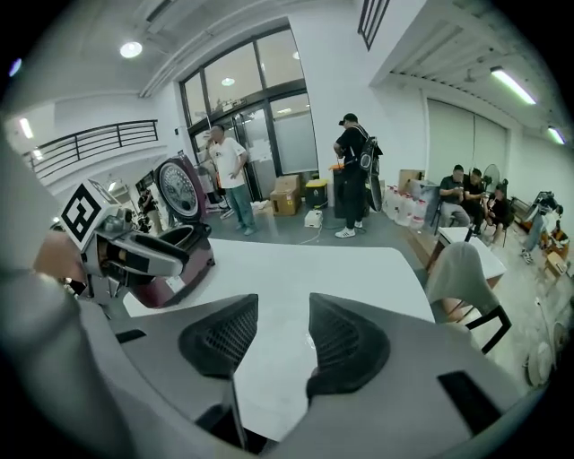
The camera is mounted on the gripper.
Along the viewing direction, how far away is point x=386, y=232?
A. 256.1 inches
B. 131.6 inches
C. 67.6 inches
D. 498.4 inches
C.

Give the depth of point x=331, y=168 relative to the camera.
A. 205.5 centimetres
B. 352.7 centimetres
A.

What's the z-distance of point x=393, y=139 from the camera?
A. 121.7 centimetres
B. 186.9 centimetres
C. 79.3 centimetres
B.

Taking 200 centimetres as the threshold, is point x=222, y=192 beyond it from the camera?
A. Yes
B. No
A.

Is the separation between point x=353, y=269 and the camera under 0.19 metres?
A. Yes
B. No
B.

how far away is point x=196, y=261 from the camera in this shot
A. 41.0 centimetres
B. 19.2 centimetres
A.

